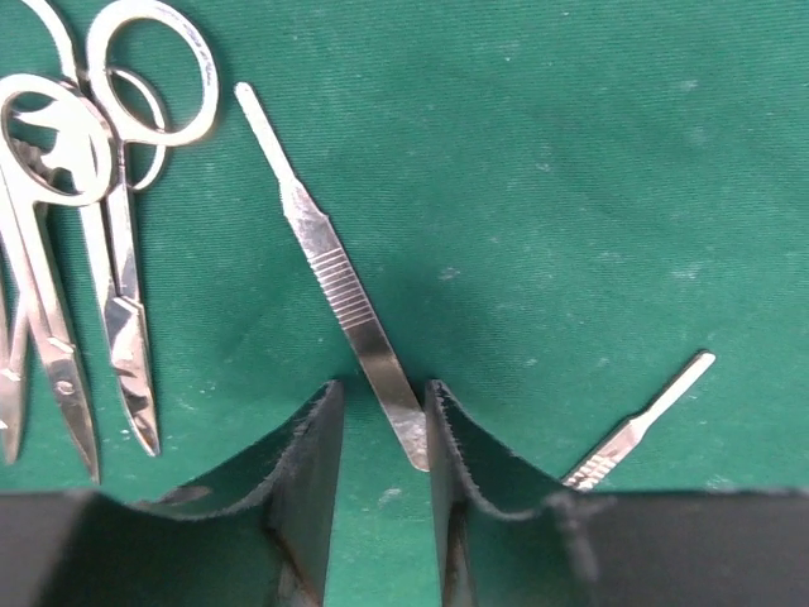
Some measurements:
The left/right displacement of the slim ribbed steel handle @ (x=331, y=272) relative to the tool tip is 1.3 cm to the left.
The z-distance from the camera to the slim ribbed steel handle @ (x=331, y=272) is 12.8 cm.
